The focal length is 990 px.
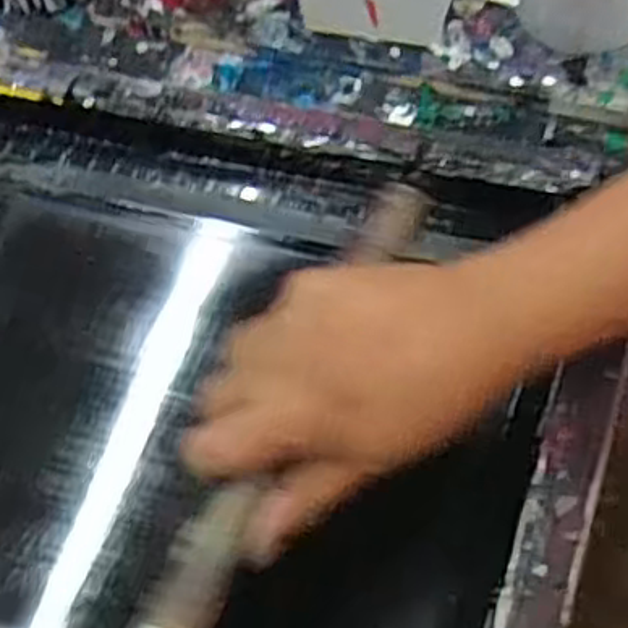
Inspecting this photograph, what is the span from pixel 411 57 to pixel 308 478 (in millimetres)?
336

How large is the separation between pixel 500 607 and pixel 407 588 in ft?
0.168

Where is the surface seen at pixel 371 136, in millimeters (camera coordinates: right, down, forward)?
(33, -101, 552)

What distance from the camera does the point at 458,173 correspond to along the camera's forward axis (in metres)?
0.537

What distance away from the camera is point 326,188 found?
1.903ft

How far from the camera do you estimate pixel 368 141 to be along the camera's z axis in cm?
55.1

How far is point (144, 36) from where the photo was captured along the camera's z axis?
0.702 metres

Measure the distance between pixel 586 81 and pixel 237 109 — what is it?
22.4 centimetres

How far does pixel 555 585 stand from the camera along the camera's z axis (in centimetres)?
41.3

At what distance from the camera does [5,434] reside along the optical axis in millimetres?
554

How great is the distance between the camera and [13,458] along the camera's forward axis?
54.5 cm

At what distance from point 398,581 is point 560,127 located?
0.310 metres

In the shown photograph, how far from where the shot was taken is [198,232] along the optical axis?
0.595 metres

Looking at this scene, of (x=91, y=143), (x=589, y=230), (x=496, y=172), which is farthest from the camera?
(x=91, y=143)

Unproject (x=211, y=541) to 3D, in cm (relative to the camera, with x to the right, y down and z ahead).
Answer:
(-3.9, 8.8, 40.9)

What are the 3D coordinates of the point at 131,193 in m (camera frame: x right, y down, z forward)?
(-0.110, -0.075, 0.616)

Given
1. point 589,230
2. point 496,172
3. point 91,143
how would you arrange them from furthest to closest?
point 91,143
point 496,172
point 589,230

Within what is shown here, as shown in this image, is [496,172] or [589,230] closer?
[589,230]

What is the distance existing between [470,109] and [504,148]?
10.9 centimetres

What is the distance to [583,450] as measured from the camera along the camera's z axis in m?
0.438

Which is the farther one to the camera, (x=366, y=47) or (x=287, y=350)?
(x=366, y=47)

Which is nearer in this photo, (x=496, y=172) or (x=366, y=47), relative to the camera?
(x=496, y=172)

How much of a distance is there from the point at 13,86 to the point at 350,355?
358 mm
